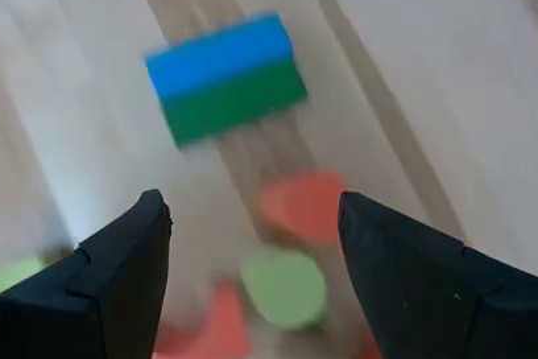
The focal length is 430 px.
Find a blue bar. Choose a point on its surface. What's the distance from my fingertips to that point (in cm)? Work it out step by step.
Where the fingertips would meet: at (254, 215), depth ~ 11.0 cm
Blue bar: at (247, 45), depth ~ 22.5 cm
Ahead = object depth - fingertip depth = 22.5 - 11.0 = 11.5 cm
Right of the fingertips ~ 0.7 cm
Down from the fingertips ~ -6.9 cm
Distance = sqrt(ahead**2 + right**2 + down**2) = sqrt(11.5**2 + 0.7**2 + (-6.9)**2) = 13.4 cm
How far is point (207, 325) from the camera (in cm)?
19.7
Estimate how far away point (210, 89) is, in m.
0.22
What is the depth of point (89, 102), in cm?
22.8
